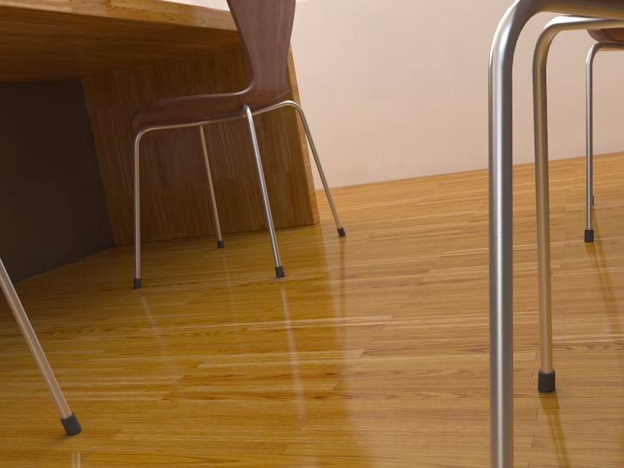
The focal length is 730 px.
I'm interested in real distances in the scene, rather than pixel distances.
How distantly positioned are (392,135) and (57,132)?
4.46 feet

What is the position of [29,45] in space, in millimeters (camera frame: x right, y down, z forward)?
(-584, -390, 1492)

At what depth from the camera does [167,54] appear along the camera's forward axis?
206cm

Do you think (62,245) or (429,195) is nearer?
(62,245)

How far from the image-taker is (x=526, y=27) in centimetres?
273

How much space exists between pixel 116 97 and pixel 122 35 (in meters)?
0.78

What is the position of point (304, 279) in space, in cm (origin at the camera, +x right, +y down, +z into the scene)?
(-2, 9, 146)

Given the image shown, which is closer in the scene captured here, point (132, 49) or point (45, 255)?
point (132, 49)

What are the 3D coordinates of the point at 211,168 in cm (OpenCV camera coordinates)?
(-31, -20, 225)

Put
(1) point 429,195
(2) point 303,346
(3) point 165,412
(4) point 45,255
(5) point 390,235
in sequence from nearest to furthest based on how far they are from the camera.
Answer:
1. (3) point 165,412
2. (2) point 303,346
3. (5) point 390,235
4. (4) point 45,255
5. (1) point 429,195

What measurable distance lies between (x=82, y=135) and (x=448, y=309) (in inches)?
63.5

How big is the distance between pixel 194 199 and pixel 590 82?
130 centimetres

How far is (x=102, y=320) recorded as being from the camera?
1.40 meters

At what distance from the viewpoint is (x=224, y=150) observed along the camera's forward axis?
222cm

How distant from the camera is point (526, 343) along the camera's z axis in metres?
0.91

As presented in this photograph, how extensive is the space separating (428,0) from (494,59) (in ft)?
8.61

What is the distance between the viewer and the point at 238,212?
225 cm

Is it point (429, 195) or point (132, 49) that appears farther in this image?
point (429, 195)

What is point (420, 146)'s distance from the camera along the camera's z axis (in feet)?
9.74

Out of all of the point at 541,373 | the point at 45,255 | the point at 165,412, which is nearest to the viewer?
the point at 541,373

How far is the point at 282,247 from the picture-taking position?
1871 millimetres

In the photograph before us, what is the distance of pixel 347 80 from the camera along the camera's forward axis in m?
3.02

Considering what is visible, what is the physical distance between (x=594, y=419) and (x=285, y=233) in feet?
4.80
